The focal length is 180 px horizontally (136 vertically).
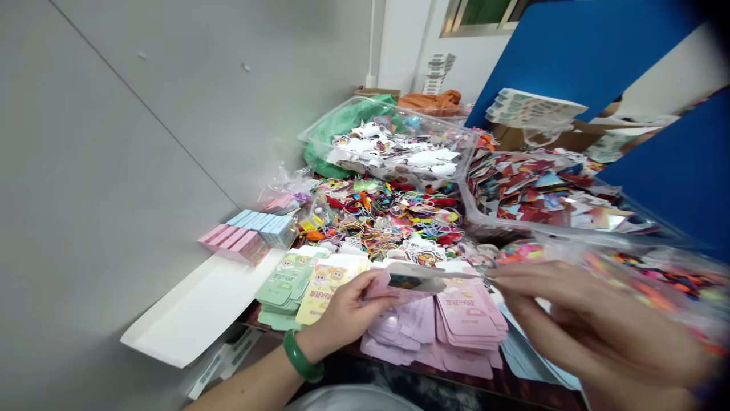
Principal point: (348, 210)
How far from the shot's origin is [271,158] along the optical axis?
44.60 inches

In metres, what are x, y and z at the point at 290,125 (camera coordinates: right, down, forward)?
(-0.391, -0.763, 1.215)

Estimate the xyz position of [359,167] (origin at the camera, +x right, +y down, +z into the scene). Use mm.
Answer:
(32, -175, 544)

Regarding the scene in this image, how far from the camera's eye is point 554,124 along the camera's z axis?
72.9cm

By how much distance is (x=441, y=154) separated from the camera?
514mm

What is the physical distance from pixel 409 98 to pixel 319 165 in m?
1.313

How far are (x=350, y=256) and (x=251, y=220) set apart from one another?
0.839ft

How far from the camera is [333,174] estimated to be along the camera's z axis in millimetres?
647

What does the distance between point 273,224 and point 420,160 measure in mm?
436

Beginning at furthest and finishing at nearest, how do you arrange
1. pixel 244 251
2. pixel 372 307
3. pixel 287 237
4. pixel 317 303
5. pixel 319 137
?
pixel 319 137, pixel 287 237, pixel 244 251, pixel 317 303, pixel 372 307

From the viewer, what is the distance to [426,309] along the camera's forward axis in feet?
0.926

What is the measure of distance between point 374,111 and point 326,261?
67.4 cm

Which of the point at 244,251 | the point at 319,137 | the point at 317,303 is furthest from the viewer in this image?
the point at 319,137

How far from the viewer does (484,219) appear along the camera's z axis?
37.7 cm

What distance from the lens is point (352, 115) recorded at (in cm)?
61.0

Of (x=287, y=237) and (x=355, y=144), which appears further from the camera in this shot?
(x=355, y=144)

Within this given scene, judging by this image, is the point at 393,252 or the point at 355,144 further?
the point at 355,144

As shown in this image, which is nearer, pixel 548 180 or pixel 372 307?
pixel 372 307

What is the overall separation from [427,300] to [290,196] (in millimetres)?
455

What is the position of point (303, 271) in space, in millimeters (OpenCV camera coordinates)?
(-87, 157, 347)

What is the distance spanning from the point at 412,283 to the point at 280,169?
549 mm

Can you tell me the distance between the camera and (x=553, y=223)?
371 mm

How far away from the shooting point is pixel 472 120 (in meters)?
1.002
